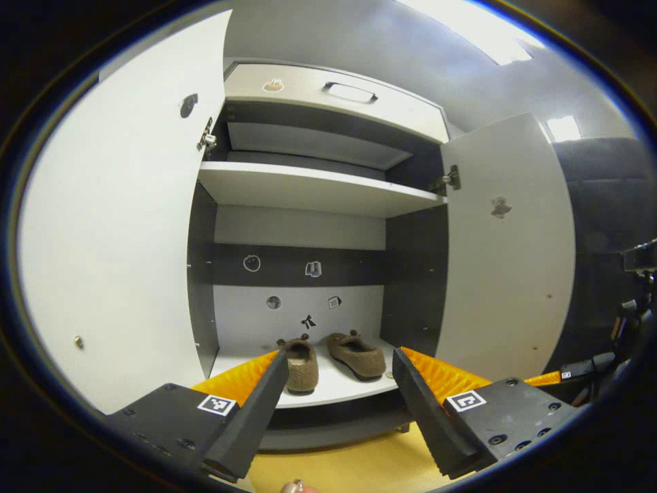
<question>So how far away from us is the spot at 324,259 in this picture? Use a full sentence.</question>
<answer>The range from the camera to the spot at 324,259 is 60.7 centimetres.</answer>
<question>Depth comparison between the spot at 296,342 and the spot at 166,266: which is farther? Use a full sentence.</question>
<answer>As for the spot at 296,342 and the spot at 166,266, the farther away is the spot at 296,342.</answer>
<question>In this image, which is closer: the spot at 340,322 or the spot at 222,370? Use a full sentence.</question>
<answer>Of the spot at 340,322 and the spot at 222,370, the shallower in depth is the spot at 222,370.</answer>
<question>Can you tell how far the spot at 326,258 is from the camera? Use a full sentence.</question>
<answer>The range from the camera to the spot at 326,258 is 61.0 centimetres.</answer>
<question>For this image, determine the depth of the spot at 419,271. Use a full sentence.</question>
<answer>The distance between the lens and the spot at 419,271 is 50.4 centimetres.</answer>
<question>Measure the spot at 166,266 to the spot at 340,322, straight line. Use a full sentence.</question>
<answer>The straight-line distance between the spot at 166,266 and the spot at 340,322 is 52.4 centimetres.</answer>
